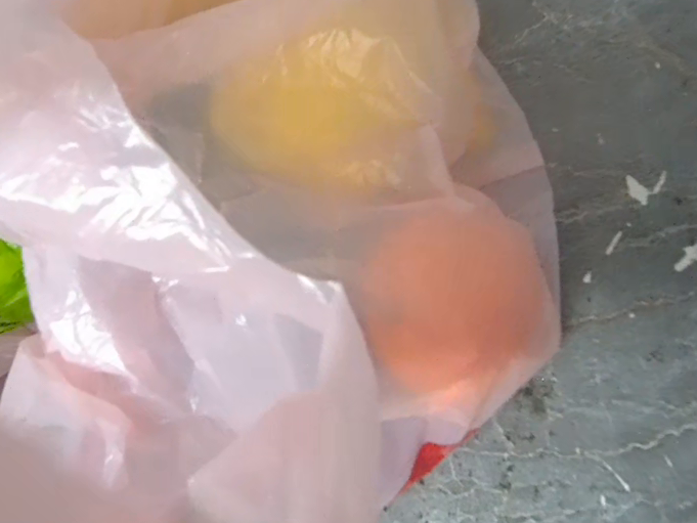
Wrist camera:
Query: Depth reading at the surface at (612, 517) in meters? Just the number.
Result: 0.214
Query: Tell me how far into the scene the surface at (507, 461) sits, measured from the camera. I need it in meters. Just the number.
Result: 0.229
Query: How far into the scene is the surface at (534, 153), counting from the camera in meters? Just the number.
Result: 0.237
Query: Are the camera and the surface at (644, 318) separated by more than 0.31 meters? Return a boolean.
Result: false
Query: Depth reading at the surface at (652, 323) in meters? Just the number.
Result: 0.216
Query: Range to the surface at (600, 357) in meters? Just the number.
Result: 0.221
